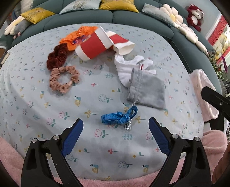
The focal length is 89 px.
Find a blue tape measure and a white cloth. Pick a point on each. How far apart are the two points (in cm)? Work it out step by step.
Blue tape measure: pixel (118, 117), depth ≈ 14.8 cm
White cloth: pixel (125, 67), depth ≈ 19.7 cm
Offset in the image plane ≈ 10.1 cm
Depth offset = 19.7 − 14.8 = 4.9 cm
Distance = √(offset in the image plane² + depth offset²) = √(10.1² + 4.9²) = 11.2 cm
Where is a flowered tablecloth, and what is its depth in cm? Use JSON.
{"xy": [43, 100], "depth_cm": 14.8}
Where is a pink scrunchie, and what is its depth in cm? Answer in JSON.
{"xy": [63, 80], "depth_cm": 17.7}
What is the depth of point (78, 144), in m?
0.13
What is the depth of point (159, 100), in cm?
19.0
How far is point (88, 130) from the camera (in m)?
0.14
